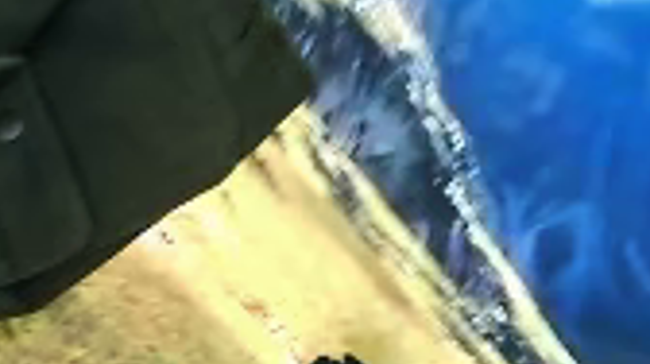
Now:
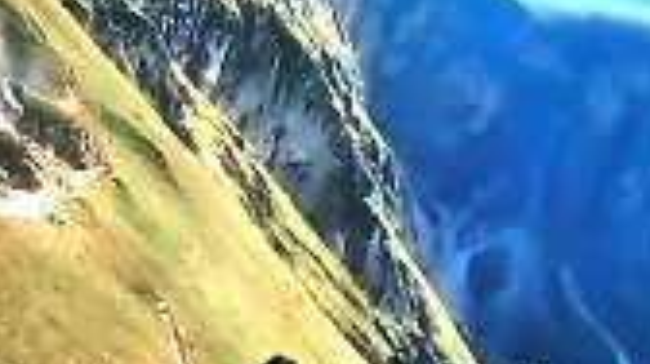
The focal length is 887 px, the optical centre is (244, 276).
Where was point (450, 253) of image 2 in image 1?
[517, 233]
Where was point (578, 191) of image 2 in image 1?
[640, 170]
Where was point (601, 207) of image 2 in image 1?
out of view
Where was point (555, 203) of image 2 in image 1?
[617, 181]
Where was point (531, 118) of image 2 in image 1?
[592, 100]
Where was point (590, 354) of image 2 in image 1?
out of view
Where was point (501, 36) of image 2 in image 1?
[560, 24]
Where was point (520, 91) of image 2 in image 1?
[580, 75]
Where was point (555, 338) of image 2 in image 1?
[620, 312]
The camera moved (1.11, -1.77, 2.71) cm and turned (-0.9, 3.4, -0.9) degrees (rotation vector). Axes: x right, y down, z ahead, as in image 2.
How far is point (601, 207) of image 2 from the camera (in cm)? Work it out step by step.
In image 1: out of view, so can't triangulate
Depth ~ 45.1 cm
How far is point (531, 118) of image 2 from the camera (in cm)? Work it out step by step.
In image 1: (592, 100)
Lens distortion: small
With the camera's turn undone = (592, 100) rotated by (0.9, -3.4, 0.9) degrees = (536, 94)
Disparity in y = 94 - 118 = -24 px
Pixels from centre = 94 - 276 = -182 px
Depth = (focal length * move down - pixels from centre * move ahead) / disparity = (887 * (-1.77) - (-182) * 2.71) / (-24) = (-1569.99 - (-493.22)) / (-24) = -1076.77 / (-24) = 44.9 cm
